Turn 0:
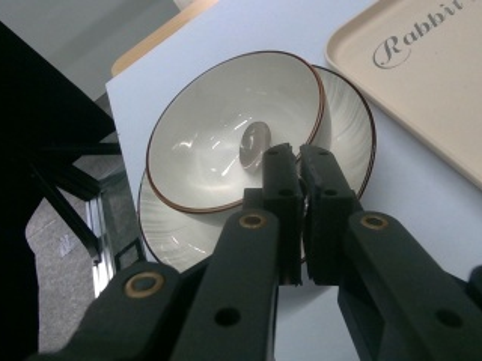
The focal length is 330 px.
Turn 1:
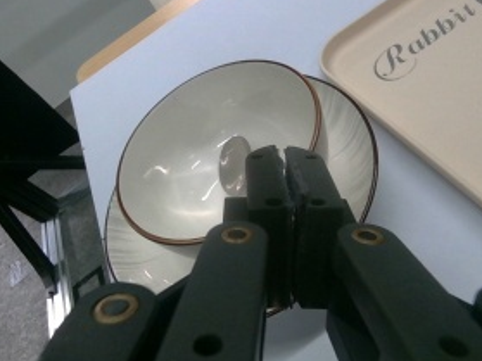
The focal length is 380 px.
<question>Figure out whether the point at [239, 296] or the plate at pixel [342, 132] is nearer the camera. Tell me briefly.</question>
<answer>It looks like the point at [239, 296] is nearer.</answer>
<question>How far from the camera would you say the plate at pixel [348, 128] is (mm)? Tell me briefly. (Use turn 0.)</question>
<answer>Maybe 218 mm.</answer>
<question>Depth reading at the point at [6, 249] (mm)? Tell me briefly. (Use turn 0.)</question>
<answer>It's roughly 1123 mm from the lens.</answer>
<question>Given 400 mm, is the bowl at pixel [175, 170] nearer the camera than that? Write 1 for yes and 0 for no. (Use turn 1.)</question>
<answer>1</answer>
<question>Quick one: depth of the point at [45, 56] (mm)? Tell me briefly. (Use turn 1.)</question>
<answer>Somewhere near 1698 mm.</answer>
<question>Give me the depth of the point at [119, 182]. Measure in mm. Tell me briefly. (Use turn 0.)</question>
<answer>Close to 1501 mm.</answer>
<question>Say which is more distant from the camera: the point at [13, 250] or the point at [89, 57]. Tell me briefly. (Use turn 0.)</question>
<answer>The point at [89, 57] is deeper.</answer>
